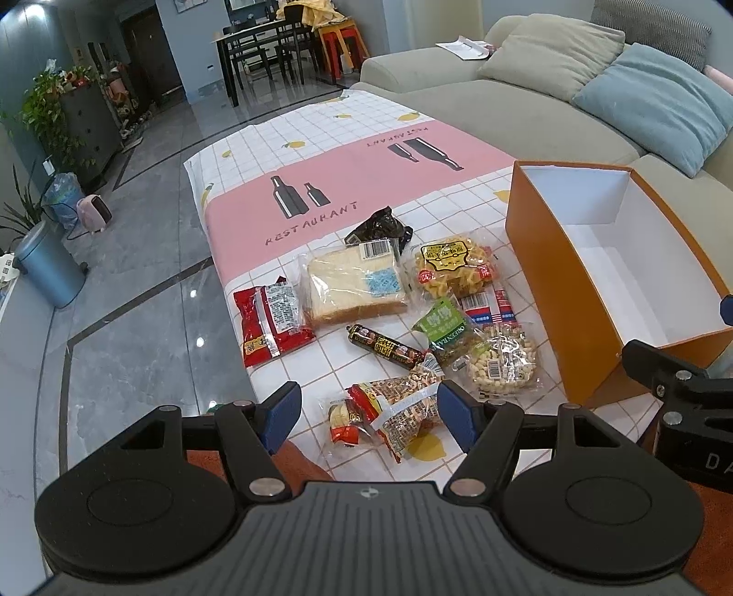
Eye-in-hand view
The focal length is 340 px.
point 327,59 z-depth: 2349 millimetres.
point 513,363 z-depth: 316 millimetres.
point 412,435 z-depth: 276 millimetres.
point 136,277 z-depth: 1175 millimetres.
